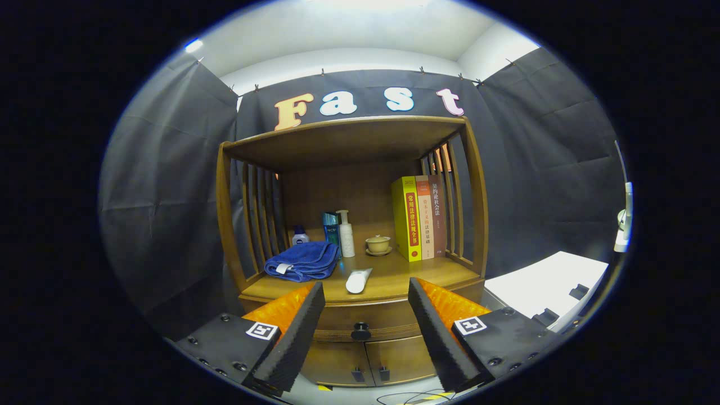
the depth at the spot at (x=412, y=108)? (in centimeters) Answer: 80.2 centimeters or so.
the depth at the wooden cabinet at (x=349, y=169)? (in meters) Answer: It's about 0.711 meters away.
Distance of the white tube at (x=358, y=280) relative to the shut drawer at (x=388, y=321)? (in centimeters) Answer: It's about 12.5 centimeters.
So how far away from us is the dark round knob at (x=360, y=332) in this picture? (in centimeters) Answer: Depth: 29.7 centimeters.
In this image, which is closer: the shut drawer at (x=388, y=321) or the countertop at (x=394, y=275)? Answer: Looks like the shut drawer.
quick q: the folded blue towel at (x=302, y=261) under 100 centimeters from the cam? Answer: yes
